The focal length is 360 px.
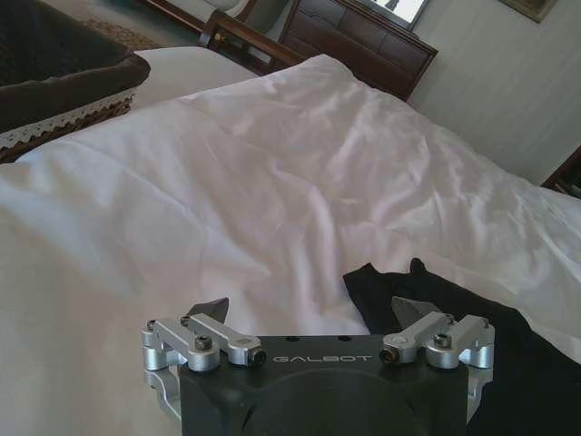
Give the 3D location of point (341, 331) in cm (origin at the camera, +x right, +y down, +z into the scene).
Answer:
(4.3, 9.5, 31.4)

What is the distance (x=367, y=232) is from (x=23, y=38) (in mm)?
533

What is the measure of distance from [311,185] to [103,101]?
275 millimetres

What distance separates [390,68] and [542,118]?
4.802 feet

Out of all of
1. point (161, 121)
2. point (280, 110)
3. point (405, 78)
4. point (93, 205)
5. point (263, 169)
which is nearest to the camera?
point (93, 205)

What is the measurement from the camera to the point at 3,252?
207 millimetres

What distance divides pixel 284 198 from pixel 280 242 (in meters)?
0.083

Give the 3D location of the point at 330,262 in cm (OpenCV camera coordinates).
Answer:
(4.1, 4.2, 38.5)

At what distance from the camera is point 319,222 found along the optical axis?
0.429m

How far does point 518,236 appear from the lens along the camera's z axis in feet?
2.478

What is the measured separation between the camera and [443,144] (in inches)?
47.67

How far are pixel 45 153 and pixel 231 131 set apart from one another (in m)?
0.242

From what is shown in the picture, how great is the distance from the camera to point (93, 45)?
0.480 metres

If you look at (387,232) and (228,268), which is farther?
(387,232)

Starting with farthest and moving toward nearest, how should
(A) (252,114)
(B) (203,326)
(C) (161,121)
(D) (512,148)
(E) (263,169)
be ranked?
(D) (512,148), (A) (252,114), (E) (263,169), (C) (161,121), (B) (203,326)

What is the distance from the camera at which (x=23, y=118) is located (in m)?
0.316

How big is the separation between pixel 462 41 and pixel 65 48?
3.277m

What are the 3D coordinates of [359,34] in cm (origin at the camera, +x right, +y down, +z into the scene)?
(50.3, -143.9, 270.7)

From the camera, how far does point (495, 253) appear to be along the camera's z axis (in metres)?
0.628

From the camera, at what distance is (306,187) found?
0.479 meters

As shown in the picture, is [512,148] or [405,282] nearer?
[405,282]

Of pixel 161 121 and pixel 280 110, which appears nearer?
pixel 161 121

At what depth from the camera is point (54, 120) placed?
1.163ft
